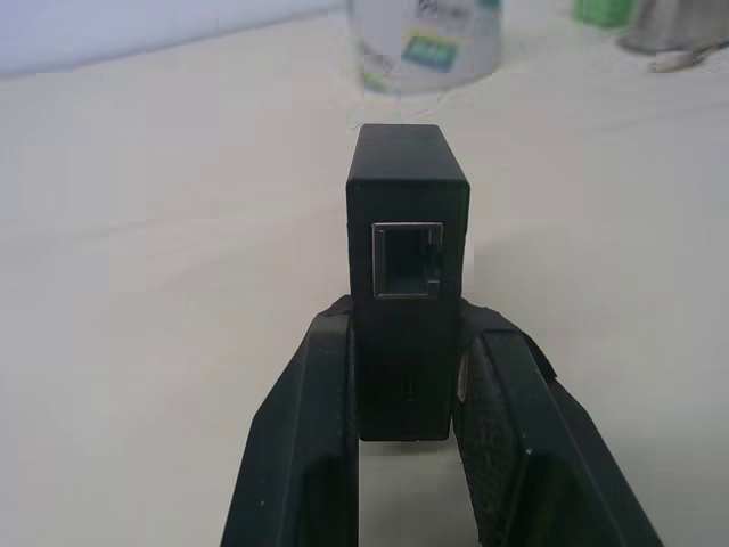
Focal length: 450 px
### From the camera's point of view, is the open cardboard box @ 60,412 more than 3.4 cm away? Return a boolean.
I don't see an open cardboard box.

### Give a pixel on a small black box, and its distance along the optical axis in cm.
408,262, 8.0 cm

